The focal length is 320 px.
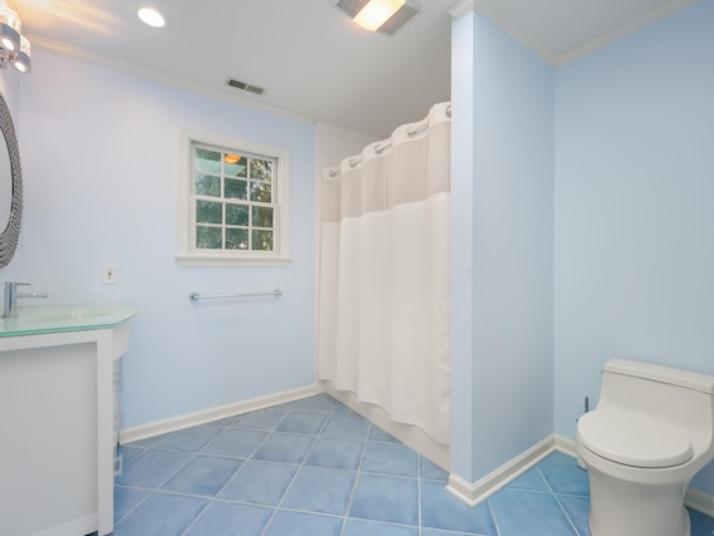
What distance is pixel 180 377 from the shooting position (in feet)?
6.94

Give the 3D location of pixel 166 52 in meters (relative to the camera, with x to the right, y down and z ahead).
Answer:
(-1.10, -1.24, 1.83)

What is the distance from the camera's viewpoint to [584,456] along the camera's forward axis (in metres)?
1.24

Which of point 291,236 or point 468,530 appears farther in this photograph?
point 291,236

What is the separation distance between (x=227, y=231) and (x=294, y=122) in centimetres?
103

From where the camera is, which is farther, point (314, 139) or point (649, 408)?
point (314, 139)

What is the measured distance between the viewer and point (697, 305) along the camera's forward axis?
1.46 m

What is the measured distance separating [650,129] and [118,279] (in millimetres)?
2983

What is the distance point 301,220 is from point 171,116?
1.11 meters

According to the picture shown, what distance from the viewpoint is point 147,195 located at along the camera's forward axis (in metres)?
2.00

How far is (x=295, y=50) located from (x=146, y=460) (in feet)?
8.00

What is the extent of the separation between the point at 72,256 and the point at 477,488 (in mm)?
2430

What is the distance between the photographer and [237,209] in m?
2.40

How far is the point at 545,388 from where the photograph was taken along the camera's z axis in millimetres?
1864

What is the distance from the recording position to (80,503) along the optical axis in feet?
4.07

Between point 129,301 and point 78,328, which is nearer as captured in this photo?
point 78,328

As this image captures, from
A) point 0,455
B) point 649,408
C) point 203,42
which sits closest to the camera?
point 0,455

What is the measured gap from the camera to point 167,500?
4.78 feet

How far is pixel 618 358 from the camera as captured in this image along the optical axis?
1689 mm

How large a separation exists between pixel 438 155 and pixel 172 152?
1685 millimetres

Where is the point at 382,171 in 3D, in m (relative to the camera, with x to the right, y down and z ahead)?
(0.17, -0.65, 2.15)

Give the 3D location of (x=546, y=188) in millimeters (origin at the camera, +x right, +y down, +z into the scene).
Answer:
(1095, -458, 1870)

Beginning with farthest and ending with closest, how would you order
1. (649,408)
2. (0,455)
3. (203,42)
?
1. (203,42)
2. (649,408)
3. (0,455)
